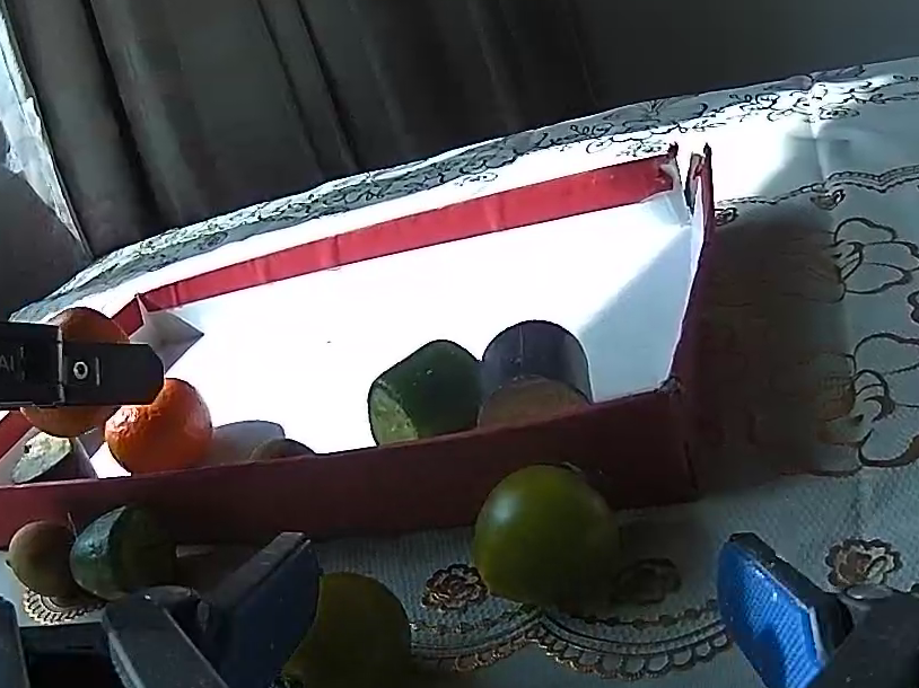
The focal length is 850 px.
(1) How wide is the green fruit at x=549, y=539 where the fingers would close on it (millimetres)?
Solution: 34
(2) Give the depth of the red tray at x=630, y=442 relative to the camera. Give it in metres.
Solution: 0.216
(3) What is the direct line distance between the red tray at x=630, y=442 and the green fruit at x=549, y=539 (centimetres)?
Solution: 3.8
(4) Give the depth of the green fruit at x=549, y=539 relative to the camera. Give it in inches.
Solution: 7.6
